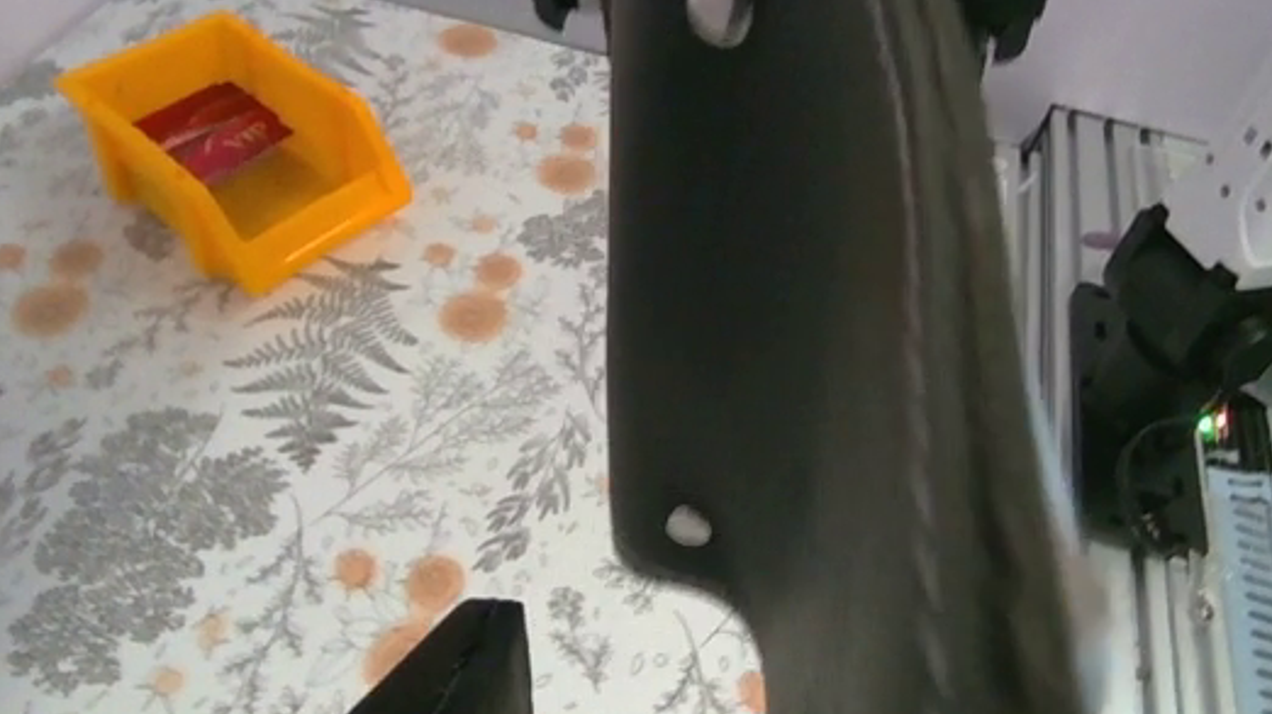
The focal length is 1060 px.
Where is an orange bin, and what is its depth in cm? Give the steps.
Position in the image: (318, 191)
Edges: (128, 201), (350, 90)
Apparent span = √((350 − 128)² + (201 − 90)²) = 248 px
True span ≈ 15.8 cm
Depth = focal length × true span / apparent span = 1060 × 15.8 / 248 = 67.5 cm
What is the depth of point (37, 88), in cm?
72.9
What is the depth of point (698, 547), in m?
0.140
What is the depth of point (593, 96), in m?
0.801
